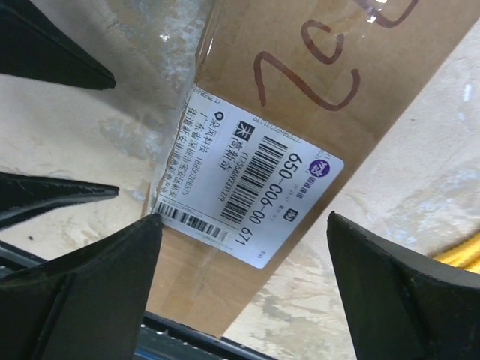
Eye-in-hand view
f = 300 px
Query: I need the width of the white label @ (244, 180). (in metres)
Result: 0.064
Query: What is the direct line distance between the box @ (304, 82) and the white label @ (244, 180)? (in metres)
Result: 0.047
